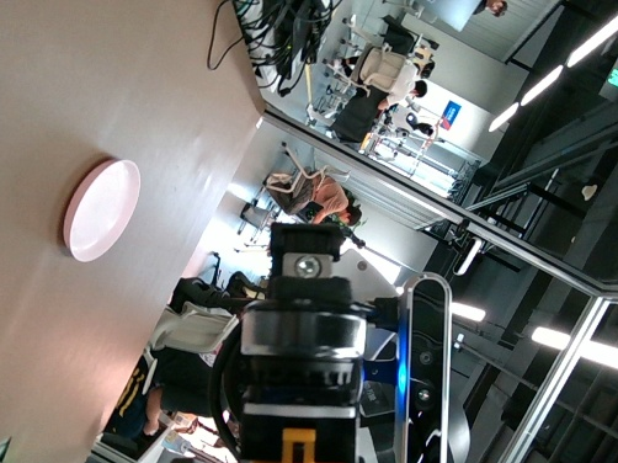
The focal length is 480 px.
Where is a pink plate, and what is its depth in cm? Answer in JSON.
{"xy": [105, 197], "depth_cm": 77.2}
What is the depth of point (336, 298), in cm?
11.9
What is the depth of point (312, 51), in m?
1.281
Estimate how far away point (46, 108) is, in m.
0.557
